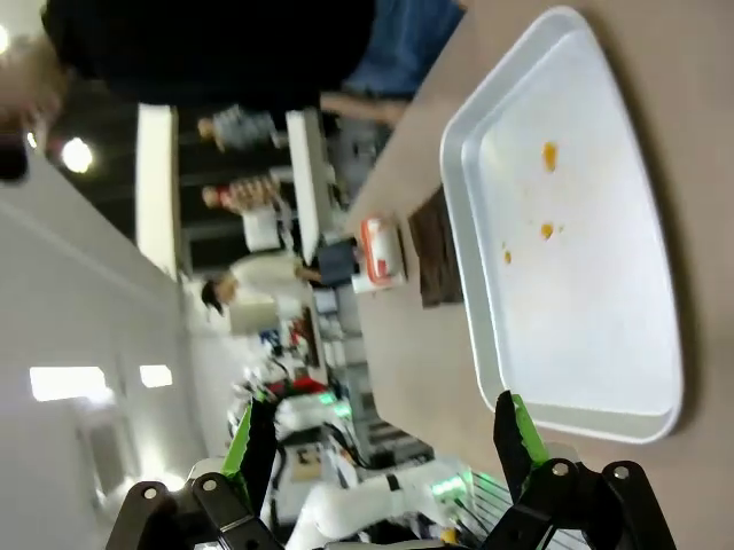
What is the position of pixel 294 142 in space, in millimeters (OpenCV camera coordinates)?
(-411, -802, 2255)

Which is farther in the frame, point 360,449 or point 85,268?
point 85,268

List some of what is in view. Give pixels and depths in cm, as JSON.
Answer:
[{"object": "metal tray", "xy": [596, 311], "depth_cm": 32.4}]

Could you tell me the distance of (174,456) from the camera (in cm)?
393.2

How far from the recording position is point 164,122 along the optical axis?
18.965 ft

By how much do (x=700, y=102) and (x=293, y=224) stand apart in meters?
5.665

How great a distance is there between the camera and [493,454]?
1.759ft

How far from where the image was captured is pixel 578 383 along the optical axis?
1.161ft

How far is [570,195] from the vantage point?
33.9cm

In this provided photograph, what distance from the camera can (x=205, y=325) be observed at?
5641mm

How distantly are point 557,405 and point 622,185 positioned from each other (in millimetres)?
228

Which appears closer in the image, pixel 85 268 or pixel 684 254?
pixel 684 254

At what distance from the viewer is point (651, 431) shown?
0.248 meters

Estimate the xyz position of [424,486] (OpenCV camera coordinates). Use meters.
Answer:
(0.144, 0.502, 0.947)

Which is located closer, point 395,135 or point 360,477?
point 395,135

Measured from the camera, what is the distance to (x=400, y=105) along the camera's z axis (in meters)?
0.841

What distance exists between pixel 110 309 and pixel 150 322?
1051 mm

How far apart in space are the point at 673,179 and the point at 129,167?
268.55 inches
